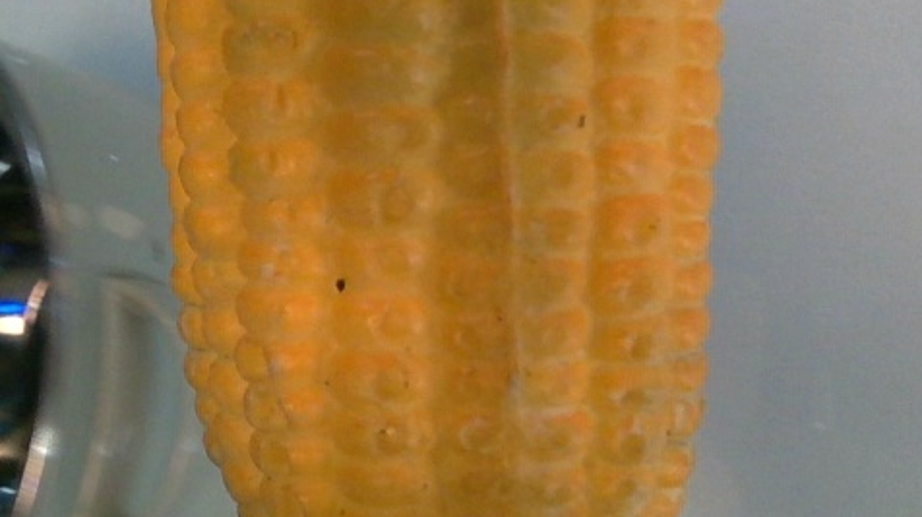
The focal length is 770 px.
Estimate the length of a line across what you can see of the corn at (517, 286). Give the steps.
Actual size ≈ 4.7 cm
Opposite edges: (175, 286), (707, 286)
Size in the image = 707 - 175 = 532 px
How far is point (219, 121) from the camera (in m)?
0.063
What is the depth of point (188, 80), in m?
0.063
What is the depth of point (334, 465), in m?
0.062
